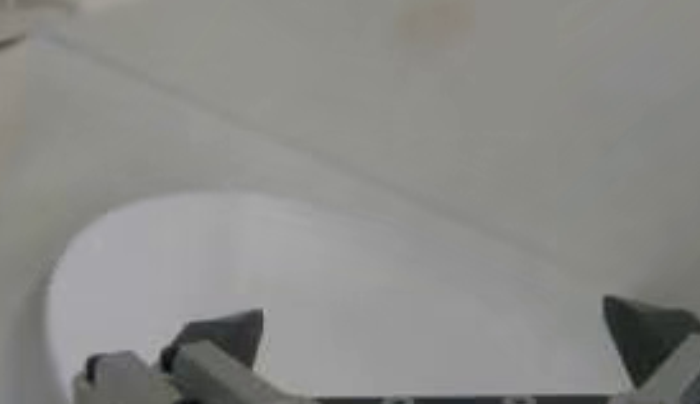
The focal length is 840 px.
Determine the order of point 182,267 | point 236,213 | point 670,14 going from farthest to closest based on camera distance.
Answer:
point 670,14 > point 236,213 > point 182,267

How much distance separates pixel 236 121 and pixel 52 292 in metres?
0.378

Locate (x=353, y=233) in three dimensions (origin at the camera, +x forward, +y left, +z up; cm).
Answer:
(53.0, -0.3, -1.9)

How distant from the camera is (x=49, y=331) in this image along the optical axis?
12.19 inches

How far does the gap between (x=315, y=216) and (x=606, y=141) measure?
31.1 centimetres

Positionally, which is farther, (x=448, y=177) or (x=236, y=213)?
(x=448, y=177)

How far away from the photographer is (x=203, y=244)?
44.5 centimetres

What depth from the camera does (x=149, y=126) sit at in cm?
60.3

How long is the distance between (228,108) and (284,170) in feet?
0.280

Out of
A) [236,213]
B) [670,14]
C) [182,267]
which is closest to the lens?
[182,267]

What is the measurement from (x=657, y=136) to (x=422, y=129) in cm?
20.2

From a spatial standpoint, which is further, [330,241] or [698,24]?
[698,24]

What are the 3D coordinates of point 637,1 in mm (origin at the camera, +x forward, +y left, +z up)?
(664, -235, 163)

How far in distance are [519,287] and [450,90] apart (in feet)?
0.555

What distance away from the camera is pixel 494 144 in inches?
27.78

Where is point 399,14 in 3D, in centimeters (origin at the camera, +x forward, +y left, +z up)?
(66.9, -4.1, 15.2)

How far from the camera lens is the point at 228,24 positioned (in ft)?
2.204

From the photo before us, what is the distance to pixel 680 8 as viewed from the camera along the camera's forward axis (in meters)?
0.665

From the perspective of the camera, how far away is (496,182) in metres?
0.717

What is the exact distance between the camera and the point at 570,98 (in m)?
0.692

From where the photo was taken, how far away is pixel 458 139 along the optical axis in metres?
0.704

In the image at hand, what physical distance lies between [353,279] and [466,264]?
0.166 metres

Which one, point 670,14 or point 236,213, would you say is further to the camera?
point 670,14
